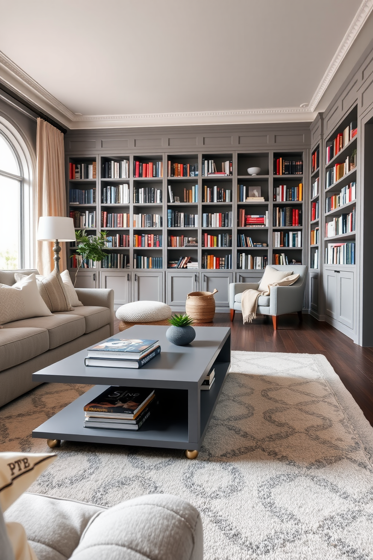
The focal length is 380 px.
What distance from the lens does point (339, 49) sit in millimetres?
4008

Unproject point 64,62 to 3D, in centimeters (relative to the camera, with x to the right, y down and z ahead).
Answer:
(-140, -250, 434)

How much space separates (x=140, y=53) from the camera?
4.15m

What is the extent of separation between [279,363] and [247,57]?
3367mm

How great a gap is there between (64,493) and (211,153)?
18.0 feet

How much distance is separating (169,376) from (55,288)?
6.92 ft

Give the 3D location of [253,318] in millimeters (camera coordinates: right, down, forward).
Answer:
(918, 530, 5203)

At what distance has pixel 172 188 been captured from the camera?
6473 millimetres

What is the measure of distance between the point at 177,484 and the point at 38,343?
1420 mm

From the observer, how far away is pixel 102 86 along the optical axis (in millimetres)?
4953

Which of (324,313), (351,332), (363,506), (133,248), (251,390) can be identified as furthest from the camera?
(133,248)

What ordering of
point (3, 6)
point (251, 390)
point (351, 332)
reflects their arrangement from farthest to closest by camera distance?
point (351, 332)
point (3, 6)
point (251, 390)

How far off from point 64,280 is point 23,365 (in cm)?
155

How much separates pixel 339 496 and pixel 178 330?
3.71 feet

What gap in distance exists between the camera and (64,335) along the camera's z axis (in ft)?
9.09

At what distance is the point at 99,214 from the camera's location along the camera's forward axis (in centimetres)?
628

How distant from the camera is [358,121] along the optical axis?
3799 mm

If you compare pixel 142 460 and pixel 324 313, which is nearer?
pixel 142 460

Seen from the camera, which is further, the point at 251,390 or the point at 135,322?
the point at 135,322

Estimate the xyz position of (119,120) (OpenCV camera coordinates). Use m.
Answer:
(-1.08, -2.55, 6.05)

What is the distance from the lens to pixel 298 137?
5.85 m

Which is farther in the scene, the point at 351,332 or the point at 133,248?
the point at 133,248

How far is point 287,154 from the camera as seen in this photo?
20.2ft
